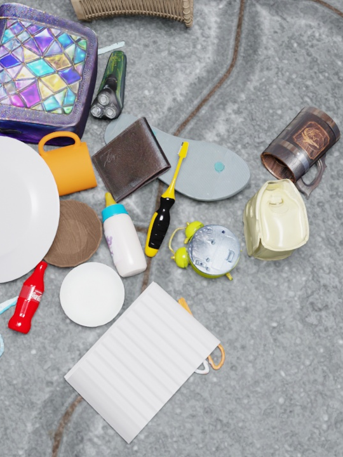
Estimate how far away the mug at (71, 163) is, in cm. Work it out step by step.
Opposite edges: (57, 131), (75, 192)
True size ≈ 10.6 cm
Apparent size = √((75 − 57)² + (192 − 131)²) = 64 px
Focal length ≈ 580 px
Distance = focal length × true size / apparent size = 580 × 10.6 / 64 = 96.1 cm
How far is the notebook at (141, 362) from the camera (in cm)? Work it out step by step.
Opposite edges: (186, 310), (95, 410)
True size ≈ 21.3 cm
Apparent size = √((186 − 95)² + (410 − 310)²) = 135 px
Distance = focal length × true size / apparent size = 580 × 21.3 / 135 = 91.5 cm
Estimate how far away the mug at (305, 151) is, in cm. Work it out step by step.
Opposite edges: (330, 116), (276, 178)
True size ≈ 13.6 cm
Apparent size = √((330 − 276)² + (178 − 116)²) = 82 px
Distance = focal length × true size / apparent size = 580 × 13.6 / 82 = 96.2 cm
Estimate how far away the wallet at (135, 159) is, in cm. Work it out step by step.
Opposite edges: (100, 178), (158, 141)
True size ≈ 11.4 cm
Apparent size = √((158 − 100)² + (178 − 141)²) = 69 px
Distance = focal length × true size / apparent size = 580 × 11.4 / 69 = 95.8 cm
